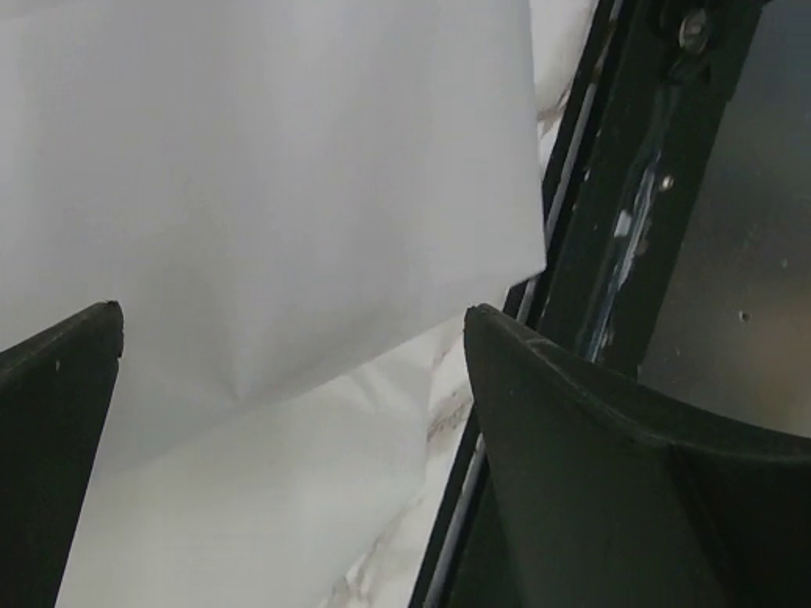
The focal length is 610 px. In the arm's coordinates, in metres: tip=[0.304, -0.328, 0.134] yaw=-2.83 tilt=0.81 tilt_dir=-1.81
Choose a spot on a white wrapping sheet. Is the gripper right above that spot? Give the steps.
White wrapping sheet: at (216, 96)
Going straight down, the gripper lands at: (162, 235)
Gap right in the picture ~ 0.026 m
Gap up in the picture ~ 0.056 m
Picture right, in the arm's axes = (cos(yaw), sin(yaw)) = (cos(-2.83), sin(-2.83)) = (-0.952, -0.307)
Picture up, in the arm's axes = (-sin(yaw), cos(yaw)) = (0.307, -0.952)
Move = gap right * picture right + gap up * picture up = 0.026 * (-0.952, -0.307) + 0.056 * (0.307, -0.952) = (-0.008, -0.061) m
New position = tip + move = (0.304, -0.328) + (-0.008, -0.061) = (0.296, -0.389) m
Length of the move = sqrt((-0.008)**2 + (-0.061)**2) = 0.062 m
Lined up (within 0.02 m)? 0.062 >= 0.02, so no
